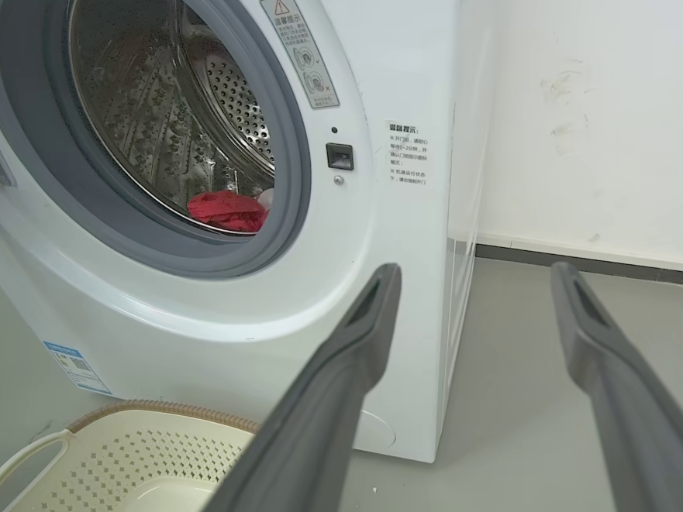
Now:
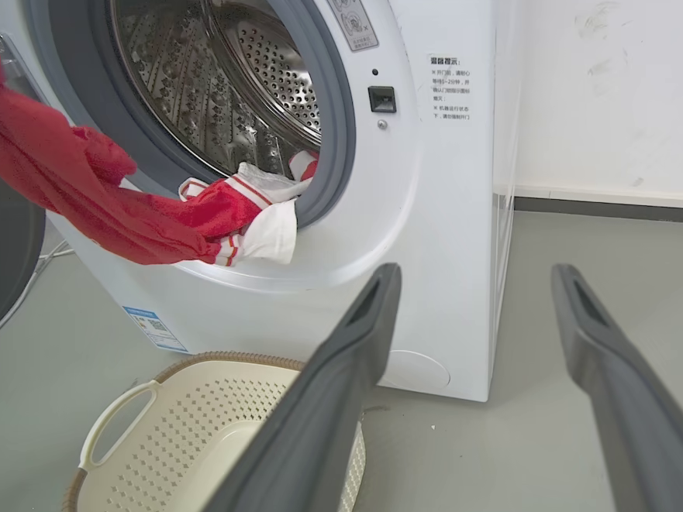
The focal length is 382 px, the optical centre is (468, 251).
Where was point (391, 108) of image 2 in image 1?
[349, 166]
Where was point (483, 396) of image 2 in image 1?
[430, 457]
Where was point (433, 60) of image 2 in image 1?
[392, 127]
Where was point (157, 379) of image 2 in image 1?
[71, 429]
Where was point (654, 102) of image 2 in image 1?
[612, 165]
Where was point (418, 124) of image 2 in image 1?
[374, 184]
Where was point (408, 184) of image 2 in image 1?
[361, 240]
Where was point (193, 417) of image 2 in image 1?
[108, 472]
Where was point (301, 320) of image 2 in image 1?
[239, 369]
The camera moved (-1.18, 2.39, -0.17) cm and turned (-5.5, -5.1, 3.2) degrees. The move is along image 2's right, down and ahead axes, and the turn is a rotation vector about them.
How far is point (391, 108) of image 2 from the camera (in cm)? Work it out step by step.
Match in image 1: (349, 166)
Lens distortion: small
With the camera's turn undone = (349, 166) rotated by (5.5, 5.1, -3.2) degrees = (377, 135)
Disparity in y = 135 - 108 = 27 px
Pixels from centre = 135 - 251 = -116 px
Depth = (focal length · move down - pixels from centre · move ahead) / disparity = (382 · 2.39 - (-116) · (-0.17)) / 27 = (912.98 - 19.72) / 27 = 893.26 / 27 = 33.1 cm
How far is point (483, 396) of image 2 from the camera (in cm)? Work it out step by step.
Match in image 1: (430, 457)
Lens distortion: small
With the camera's turn undone = (430, 457) rotated by (5.5, 5.1, -3.2) degrees = (475, 412)
Disparity in y = 412 - 396 = 16 px
Pixels from centre = 412 - 251 = 161 px
Depth = (focal length · move down - pixels from centre · move ahead) / disparity = (382 · 2.39 - 161 · (-0.17)) / 16 = (912.98 - (-27.37)) / 16 = 940.35 / 16 = 58.8 cm
